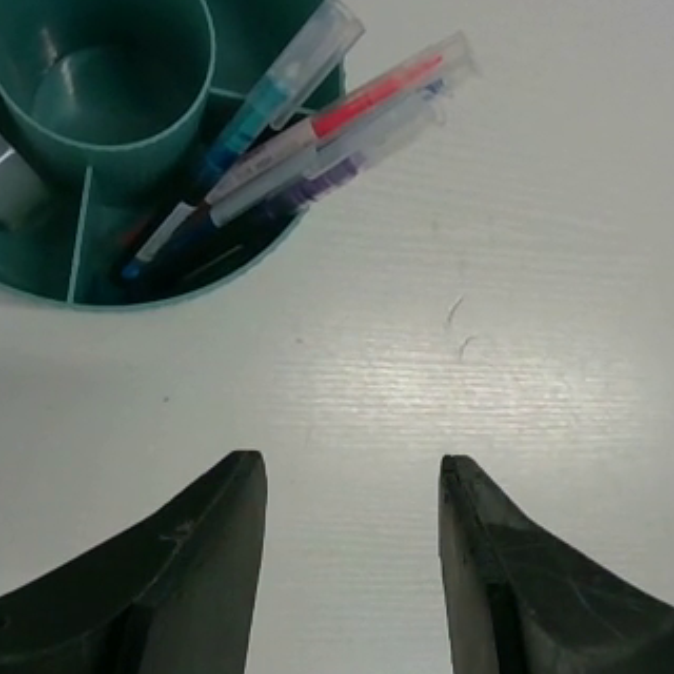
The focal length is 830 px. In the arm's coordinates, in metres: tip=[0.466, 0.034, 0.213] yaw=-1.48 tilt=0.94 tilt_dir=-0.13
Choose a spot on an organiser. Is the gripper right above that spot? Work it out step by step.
Organiser: at (102, 3)
Spot straight below the gripper: (232, 426)
Offset right in the picture ≈ -0.050 m
Offset up in the picture ≈ 0.143 m
Picture right, in the arm's axes = (cos(yaw), sin(yaw)) = (cos(-1.48), sin(-1.48)) = (0.091, -0.996)
Picture up, in the arm's axes = (-sin(yaw), cos(yaw)) = (0.996, 0.091)
Move = offset right × picture right + offset up × picture up = -0.050 × (0.091, -0.996) + 0.143 × (0.996, 0.091) = (0.138, 0.063) m
Goal = tip + move = (0.466, 0.034) + (0.138, 0.063) = (0.604, 0.097) m
Length of the move = √(0.138² + 0.063²) = 0.152 m
Lined up (within 0.02 m)? 0.152 ≥ 0.02, so no
